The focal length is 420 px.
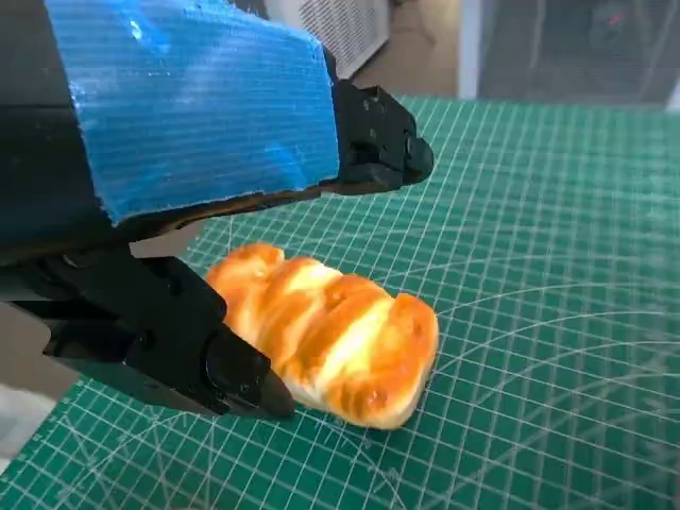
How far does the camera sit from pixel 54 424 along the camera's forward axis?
20.5cm

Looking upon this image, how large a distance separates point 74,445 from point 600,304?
0.26 meters

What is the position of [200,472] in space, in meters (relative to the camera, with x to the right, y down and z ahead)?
(-0.059, 0.092, 0.177)

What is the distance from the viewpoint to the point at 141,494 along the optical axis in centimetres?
17.6

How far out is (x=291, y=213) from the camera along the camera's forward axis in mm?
269

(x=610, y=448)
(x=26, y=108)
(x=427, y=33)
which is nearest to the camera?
(x=26, y=108)

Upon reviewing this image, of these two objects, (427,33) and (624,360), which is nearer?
(624,360)

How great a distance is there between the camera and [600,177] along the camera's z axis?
236 millimetres

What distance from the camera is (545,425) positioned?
0.16 metres

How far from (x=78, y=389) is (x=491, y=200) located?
248mm

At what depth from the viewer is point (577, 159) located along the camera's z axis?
0.25 meters

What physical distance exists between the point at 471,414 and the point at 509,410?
1.5 centimetres

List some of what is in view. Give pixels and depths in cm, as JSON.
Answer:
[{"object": "long bread", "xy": [330, 336], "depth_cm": 15.7}]

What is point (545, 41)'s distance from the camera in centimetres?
102.2

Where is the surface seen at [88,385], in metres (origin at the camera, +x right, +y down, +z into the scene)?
(-0.130, 0.067, 0.215)

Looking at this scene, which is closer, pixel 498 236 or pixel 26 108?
pixel 26 108

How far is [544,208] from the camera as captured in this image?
9.03 inches

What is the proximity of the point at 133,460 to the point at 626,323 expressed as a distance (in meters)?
0.23
